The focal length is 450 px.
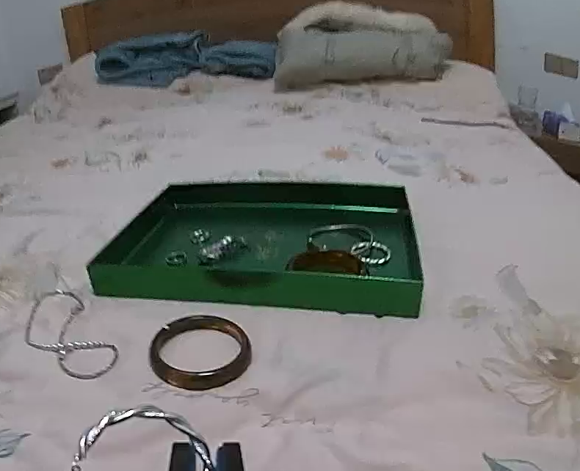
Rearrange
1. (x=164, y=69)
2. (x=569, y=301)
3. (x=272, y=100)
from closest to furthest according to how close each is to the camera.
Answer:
(x=569, y=301) → (x=272, y=100) → (x=164, y=69)

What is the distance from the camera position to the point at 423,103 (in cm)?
119.8

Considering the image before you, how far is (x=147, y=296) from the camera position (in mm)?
387

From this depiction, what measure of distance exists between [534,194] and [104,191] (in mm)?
656

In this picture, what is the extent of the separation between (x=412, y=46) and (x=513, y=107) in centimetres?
61.1

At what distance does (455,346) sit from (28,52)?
7.999 ft

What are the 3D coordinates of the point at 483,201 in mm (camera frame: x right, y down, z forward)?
(266, -57, 582)

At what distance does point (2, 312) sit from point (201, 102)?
1.07 meters

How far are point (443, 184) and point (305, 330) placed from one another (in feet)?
1.30

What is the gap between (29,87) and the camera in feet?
6.76

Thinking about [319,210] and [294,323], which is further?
[319,210]

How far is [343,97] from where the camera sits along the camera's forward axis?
1.23m

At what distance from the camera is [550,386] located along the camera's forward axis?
0.892ft

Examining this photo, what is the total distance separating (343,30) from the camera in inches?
53.90

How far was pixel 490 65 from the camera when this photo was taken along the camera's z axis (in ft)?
5.18

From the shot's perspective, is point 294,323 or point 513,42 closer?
point 294,323

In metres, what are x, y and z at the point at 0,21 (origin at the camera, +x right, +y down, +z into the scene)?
(-1.433, -1.259, 1.870)

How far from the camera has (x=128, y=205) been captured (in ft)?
1.96

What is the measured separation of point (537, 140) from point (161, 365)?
152.1cm

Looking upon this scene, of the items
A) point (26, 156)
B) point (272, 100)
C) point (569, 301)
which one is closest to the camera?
point (569, 301)

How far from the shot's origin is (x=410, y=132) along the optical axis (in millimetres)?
916

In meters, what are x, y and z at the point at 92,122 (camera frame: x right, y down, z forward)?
(-0.580, -0.372, 1.268)

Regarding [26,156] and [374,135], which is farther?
[26,156]
